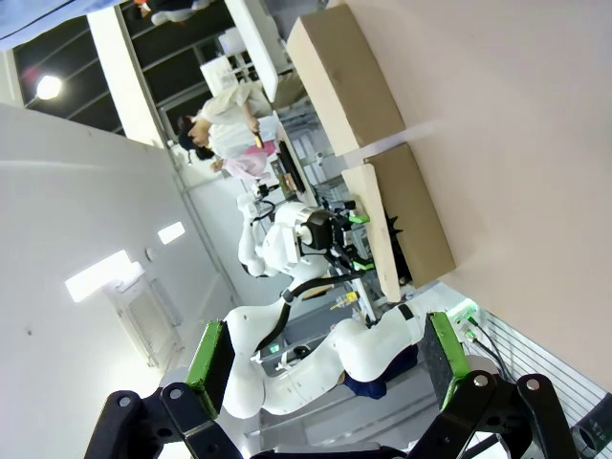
[request] Which is the more distant of pixel (x=91, y=26) and pixel (x=98, y=133)?
[reply] Pixel (x=91, y=26).
[request] i need the depth for pixel (x=170, y=124)
[reply] Approximately 5.74 metres.
[request] Where along the depth axis is pixel (x=116, y=249), counting from the camera?
[reply] Approximately 2.86 metres.
[request] depth from camera for pixel (x=310, y=46)
[reply] Approximately 0.51 metres.
[request] How far is pixel (x=404, y=34) from me, looking through this camera?
[reply] Approximately 0.40 metres.
[request] Tell me the distance between the camera and pixel (x=360, y=360).
[reply] Approximately 0.81 metres.
[request] How far from pixel (x=310, y=46) is pixel (x=116, y=249)?
[reply] Approximately 2.96 metres.
